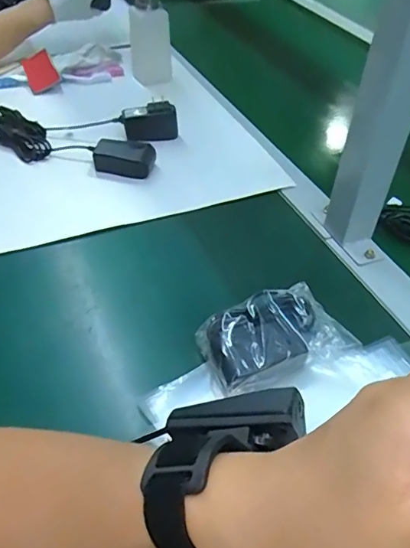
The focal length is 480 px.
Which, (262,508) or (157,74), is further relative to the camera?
(157,74)

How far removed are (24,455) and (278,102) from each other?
1.676 m

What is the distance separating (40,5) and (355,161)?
669mm

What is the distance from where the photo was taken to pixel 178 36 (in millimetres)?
1446

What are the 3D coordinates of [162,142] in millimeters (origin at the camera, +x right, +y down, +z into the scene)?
(-59, -183, 677)

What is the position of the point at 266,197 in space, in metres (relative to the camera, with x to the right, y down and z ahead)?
(0.076, -0.095, 0.592)

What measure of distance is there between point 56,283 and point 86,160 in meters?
0.234

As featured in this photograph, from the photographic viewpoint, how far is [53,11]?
0.833m

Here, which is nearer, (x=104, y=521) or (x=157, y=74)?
(x=104, y=521)

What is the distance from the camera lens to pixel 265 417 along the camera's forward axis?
0.774 feet

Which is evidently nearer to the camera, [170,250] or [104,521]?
[104,521]

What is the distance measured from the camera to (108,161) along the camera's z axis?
601 millimetres

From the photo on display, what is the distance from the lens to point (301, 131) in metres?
1.803

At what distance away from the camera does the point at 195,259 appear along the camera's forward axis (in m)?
0.592

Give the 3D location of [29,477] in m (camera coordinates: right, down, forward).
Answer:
(-0.092, 0.108, 0.254)

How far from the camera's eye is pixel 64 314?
0.438m

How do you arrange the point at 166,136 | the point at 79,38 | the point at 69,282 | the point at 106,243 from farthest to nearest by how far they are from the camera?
1. the point at 79,38
2. the point at 166,136
3. the point at 106,243
4. the point at 69,282

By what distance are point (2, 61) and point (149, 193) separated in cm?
33.1

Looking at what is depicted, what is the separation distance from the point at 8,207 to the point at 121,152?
0.209 m

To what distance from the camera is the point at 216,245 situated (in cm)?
59.6

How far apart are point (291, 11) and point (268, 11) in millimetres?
65

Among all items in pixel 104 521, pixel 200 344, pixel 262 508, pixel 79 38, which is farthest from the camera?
pixel 79 38

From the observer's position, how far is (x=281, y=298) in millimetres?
415
